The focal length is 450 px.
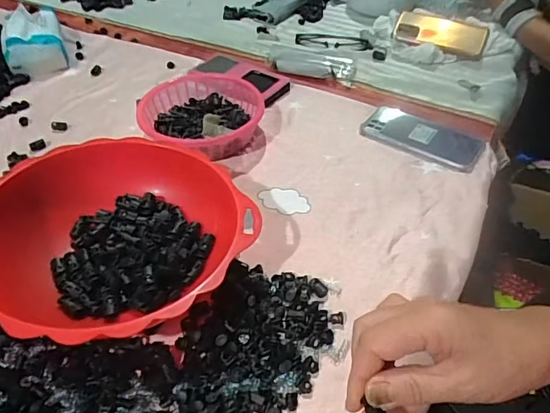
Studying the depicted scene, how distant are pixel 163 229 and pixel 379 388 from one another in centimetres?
27.9

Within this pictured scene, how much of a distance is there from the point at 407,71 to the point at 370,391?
65.9 centimetres

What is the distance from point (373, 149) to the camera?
62.6 centimetres

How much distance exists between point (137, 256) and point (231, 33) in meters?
0.64

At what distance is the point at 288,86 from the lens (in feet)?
2.40

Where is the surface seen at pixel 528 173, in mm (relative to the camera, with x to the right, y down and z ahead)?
(595, -76, 1033)

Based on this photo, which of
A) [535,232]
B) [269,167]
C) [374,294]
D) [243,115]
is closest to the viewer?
[374,294]

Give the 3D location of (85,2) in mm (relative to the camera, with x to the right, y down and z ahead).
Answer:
(-431, -465, 1037)

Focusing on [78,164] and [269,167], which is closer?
[78,164]

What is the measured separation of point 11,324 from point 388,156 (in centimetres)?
47.4

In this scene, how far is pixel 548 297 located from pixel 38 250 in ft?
1.44

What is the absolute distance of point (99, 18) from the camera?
3.200 feet

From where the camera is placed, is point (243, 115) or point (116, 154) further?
point (243, 115)

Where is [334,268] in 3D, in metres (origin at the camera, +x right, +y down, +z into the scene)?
(0.063, 0.065, 0.469)

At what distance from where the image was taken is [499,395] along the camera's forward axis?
0.26 metres

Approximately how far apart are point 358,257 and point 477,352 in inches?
8.80

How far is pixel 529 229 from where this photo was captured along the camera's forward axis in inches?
42.18

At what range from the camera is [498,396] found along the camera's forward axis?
0.863ft

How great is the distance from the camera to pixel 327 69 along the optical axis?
2.484 feet

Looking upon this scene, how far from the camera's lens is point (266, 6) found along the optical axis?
0.97m

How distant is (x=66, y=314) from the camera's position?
40.8 centimetres

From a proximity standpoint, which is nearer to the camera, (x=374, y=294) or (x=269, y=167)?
(x=374, y=294)

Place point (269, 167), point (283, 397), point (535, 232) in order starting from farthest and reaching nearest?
1. point (535, 232)
2. point (269, 167)
3. point (283, 397)
